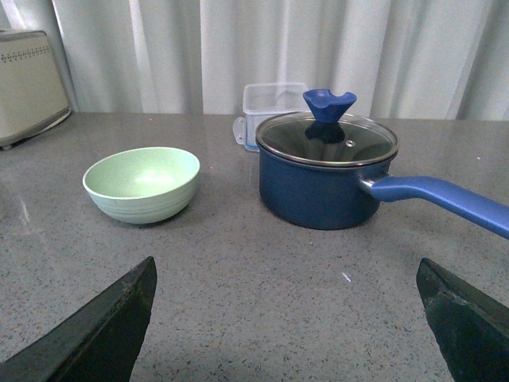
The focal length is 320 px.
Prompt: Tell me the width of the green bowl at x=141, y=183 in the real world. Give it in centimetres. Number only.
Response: 12.4

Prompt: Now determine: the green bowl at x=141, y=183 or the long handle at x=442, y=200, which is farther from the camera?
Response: green bowl

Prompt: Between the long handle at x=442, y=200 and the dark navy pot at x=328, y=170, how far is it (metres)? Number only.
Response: 0.105

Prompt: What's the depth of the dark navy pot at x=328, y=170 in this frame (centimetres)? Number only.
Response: 32.0

